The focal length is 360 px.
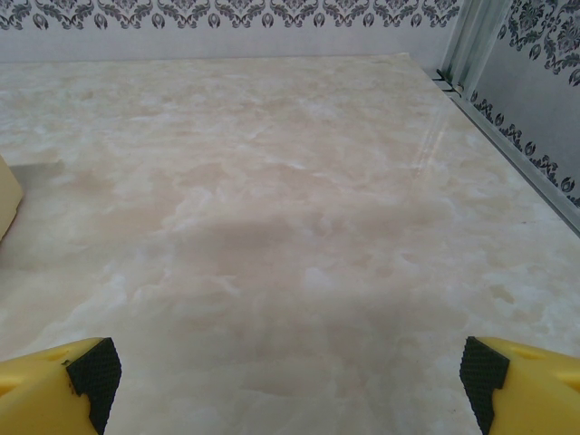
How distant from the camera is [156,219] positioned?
23.7cm

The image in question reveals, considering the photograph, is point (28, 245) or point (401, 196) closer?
point (28, 245)

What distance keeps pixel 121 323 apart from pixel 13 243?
98mm

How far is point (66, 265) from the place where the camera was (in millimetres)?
208

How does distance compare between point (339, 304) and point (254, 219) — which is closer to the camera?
point (339, 304)

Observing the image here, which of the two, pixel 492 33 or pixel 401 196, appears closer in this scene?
pixel 401 196

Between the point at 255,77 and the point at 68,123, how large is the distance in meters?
0.189

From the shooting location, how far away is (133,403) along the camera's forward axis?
0.158 metres

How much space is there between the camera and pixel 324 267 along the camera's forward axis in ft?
0.706

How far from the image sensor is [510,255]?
228 millimetres

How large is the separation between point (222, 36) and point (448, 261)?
0.347 m

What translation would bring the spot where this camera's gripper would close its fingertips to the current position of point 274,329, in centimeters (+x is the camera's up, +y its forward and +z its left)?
(-2.1, 9.3, 0.9)

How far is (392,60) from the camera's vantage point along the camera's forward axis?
0.438 metres

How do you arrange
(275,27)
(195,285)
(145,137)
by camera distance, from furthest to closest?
1. (275,27)
2. (145,137)
3. (195,285)

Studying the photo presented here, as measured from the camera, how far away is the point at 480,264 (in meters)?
0.222

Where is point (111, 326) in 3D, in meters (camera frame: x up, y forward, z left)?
(-0.055, 0.183, 0.092)

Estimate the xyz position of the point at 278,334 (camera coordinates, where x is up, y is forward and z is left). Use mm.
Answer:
(-59, 184, 6)

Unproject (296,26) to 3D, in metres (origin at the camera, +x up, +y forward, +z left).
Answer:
(0.225, 0.409, -0.008)

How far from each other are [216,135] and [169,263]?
138mm

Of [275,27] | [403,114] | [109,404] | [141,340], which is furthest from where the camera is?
[275,27]

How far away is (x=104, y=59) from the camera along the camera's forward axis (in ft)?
1.319

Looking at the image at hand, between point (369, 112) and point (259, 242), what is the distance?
7.63 inches

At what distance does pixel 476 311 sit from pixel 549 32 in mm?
313

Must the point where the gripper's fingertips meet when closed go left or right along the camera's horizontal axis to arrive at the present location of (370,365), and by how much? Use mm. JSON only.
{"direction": "right", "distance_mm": 39}

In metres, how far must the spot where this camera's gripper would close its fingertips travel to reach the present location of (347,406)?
0.088

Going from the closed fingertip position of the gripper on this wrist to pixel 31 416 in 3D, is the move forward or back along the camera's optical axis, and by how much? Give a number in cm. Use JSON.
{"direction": "back", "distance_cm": 2.9}

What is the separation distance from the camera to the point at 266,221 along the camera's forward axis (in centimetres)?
24.0
